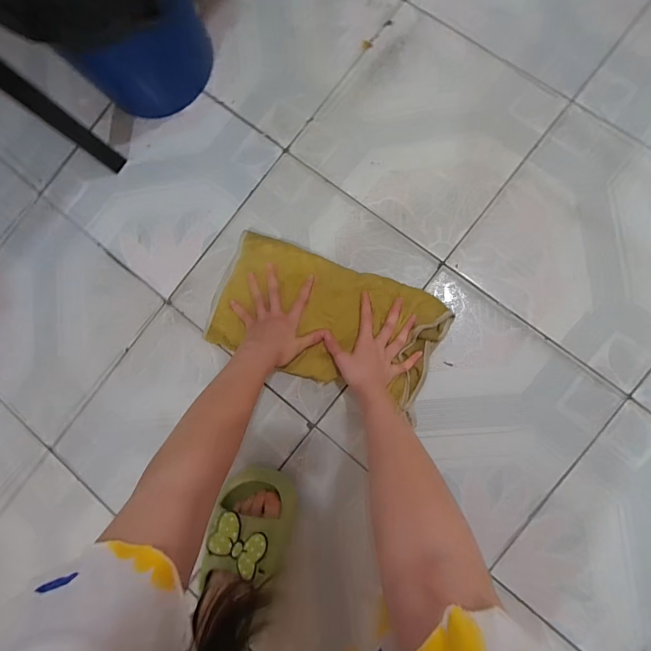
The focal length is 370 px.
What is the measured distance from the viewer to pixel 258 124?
0.59 metres

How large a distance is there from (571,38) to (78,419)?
3.156 ft

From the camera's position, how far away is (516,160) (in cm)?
54.8

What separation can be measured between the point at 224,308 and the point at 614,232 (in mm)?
572

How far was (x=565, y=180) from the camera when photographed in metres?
0.53

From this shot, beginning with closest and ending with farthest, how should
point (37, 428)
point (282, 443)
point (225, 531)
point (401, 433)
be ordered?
point (401, 433)
point (225, 531)
point (282, 443)
point (37, 428)

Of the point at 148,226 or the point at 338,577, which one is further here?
the point at 148,226

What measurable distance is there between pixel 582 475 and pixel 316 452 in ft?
1.21

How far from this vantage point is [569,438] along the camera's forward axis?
51.2cm

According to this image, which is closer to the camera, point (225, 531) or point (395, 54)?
point (225, 531)

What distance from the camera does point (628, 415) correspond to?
1.633ft

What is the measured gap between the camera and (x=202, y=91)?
611mm

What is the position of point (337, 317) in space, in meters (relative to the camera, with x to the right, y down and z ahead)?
(0.018, -0.012, 0.537)

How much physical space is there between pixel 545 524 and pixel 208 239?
0.64m

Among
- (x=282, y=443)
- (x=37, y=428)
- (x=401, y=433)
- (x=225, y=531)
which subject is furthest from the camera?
(x=37, y=428)

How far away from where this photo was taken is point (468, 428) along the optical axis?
1.701 feet

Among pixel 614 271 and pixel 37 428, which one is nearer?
pixel 614 271

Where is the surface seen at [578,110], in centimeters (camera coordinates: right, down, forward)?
(36.9, -31.5, 54.1)

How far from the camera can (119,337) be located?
1.951ft

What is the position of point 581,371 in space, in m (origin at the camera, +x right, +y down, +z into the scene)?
(0.352, 0.063, 0.509)

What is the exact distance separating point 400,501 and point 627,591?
0.44 metres

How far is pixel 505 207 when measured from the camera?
543 mm

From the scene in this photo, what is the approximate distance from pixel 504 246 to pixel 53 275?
2.395ft
